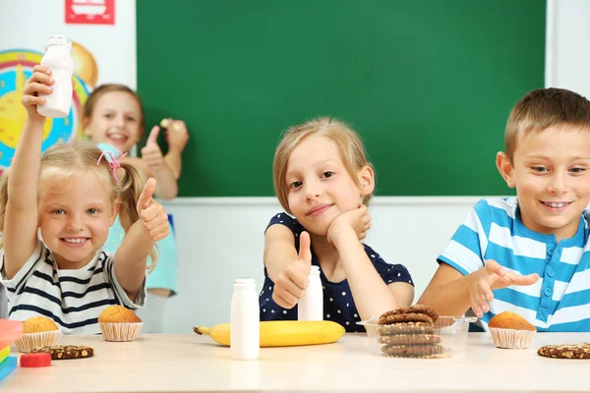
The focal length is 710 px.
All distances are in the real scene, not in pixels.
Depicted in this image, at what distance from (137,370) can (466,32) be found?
2815 millimetres

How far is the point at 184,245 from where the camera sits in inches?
132

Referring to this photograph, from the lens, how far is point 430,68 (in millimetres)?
3346

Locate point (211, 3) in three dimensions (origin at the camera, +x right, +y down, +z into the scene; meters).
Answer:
(-0.39, -0.91, 3.34)

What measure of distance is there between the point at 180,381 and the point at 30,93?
804 millimetres

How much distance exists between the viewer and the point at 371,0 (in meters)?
3.34

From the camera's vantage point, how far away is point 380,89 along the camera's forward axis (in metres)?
3.35

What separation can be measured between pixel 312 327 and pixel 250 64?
7.61 feet

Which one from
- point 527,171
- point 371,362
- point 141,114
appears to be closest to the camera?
point 371,362

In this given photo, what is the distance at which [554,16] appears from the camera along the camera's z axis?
10.9ft

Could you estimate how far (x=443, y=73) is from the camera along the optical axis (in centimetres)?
335

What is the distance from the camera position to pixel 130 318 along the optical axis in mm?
1279

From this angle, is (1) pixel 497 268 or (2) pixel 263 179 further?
(2) pixel 263 179

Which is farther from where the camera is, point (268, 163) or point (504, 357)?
point (268, 163)

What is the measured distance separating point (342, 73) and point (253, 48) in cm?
44

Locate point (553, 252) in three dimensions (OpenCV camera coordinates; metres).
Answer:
(0.60, 0.13, 1.64)

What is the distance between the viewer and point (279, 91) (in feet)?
11.0

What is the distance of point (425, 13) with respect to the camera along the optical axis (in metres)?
3.34

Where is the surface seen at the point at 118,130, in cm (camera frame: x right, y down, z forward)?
(-80, -30, 322)

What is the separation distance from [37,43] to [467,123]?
6.76ft

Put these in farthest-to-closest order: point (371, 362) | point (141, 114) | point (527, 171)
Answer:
point (141, 114) → point (527, 171) → point (371, 362)

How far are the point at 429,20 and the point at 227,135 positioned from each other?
110 cm

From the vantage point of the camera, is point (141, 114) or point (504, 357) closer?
point (504, 357)
